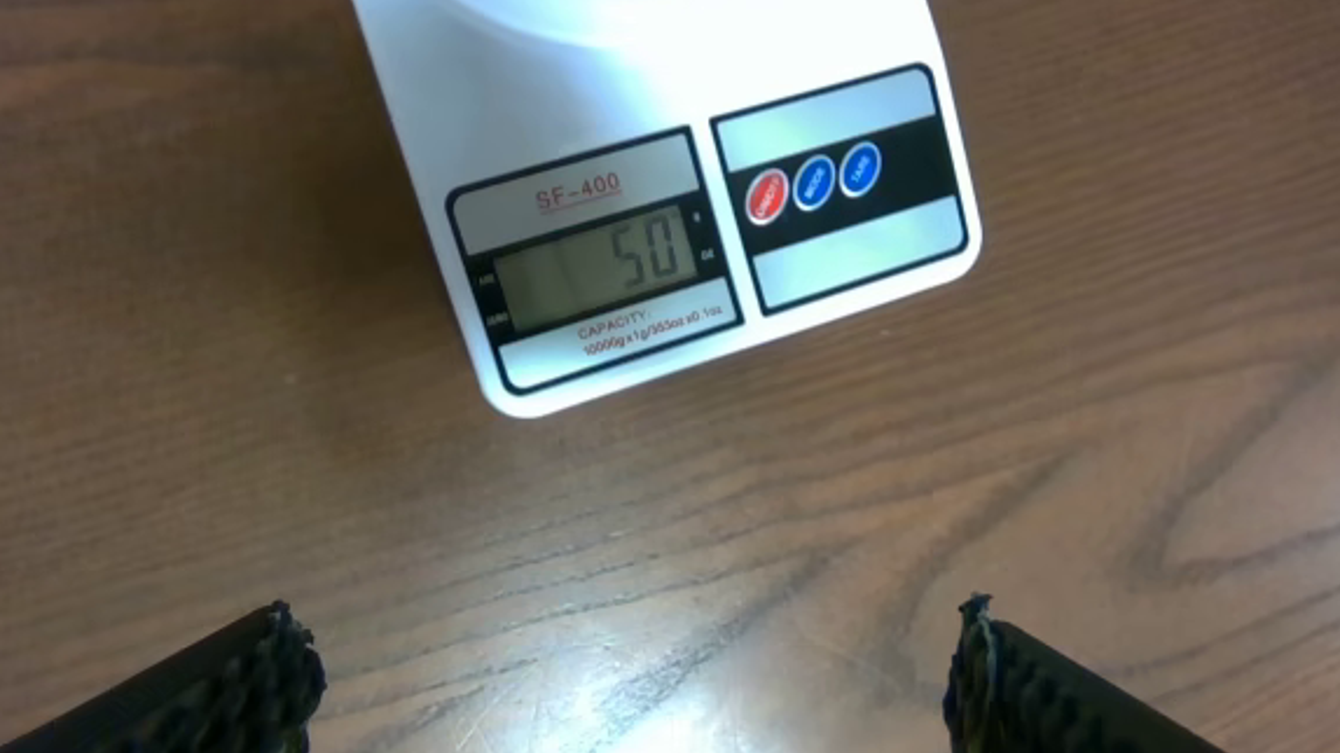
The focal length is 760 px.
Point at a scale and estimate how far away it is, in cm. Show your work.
Pixel: (677, 132)
Opposite edges: (422, 201), (937, 37)
Size in the image = √((937 − 422)² + (201 − 37)²) = 540 px
True size ≈ 15.0 cm
Depth = focal length × true size / size in the image = 760 × 15.0 / 540 = 21.1 cm
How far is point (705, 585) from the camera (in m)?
0.222
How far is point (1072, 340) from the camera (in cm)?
24.4
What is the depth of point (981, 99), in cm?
24.1
